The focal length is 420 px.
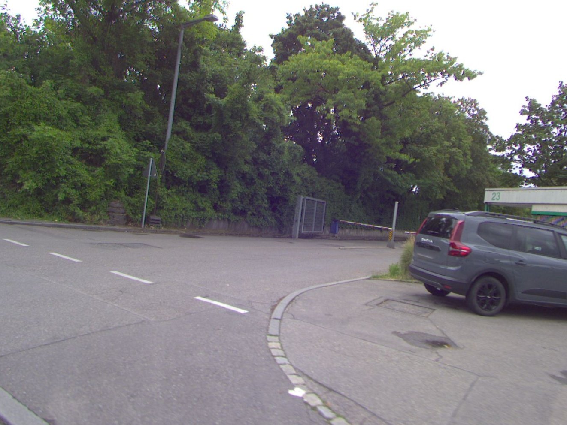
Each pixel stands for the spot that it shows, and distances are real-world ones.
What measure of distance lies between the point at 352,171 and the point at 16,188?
2179cm

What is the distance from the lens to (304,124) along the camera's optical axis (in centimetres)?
2852

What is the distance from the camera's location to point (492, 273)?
710 cm

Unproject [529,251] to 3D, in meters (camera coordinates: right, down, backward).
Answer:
(4.16, 0.64, -7.06)

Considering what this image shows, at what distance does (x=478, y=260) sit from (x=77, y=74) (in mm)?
15501

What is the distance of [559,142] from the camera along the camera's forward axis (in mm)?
28317

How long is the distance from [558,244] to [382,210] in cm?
3130

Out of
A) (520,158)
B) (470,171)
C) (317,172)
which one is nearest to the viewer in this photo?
(317,172)

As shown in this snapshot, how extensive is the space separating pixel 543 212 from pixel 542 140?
1317 cm

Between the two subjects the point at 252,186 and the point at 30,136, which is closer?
the point at 30,136

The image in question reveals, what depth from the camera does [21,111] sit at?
13.5 metres

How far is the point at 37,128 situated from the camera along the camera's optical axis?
12.9m

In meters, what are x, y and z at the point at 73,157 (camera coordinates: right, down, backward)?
(-7.33, -1.85, -15.03)

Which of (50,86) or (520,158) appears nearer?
(50,86)

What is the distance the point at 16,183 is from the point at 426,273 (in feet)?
43.2

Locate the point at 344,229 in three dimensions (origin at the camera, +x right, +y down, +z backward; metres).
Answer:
(4.59, 1.21, -31.34)

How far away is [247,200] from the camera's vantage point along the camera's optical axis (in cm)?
2105

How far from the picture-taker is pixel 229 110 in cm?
1840

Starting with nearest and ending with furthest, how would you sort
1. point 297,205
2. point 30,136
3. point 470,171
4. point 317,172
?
point 30,136 < point 297,205 < point 317,172 < point 470,171

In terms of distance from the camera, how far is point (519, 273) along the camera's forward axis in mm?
6855

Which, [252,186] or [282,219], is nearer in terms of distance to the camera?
[252,186]

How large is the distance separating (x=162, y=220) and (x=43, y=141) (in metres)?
5.13

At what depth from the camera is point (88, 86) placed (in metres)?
16.3
